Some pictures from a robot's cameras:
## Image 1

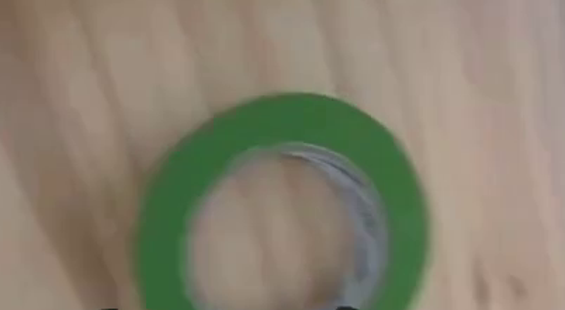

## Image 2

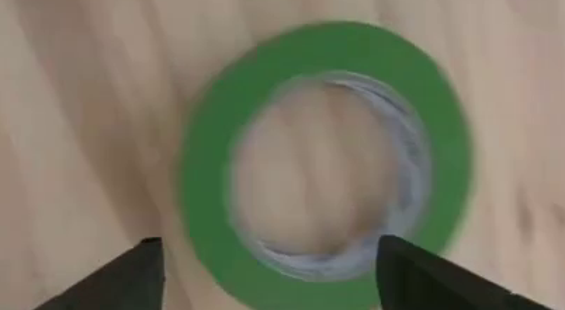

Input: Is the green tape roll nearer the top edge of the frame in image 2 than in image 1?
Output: yes
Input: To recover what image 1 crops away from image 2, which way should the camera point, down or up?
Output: down
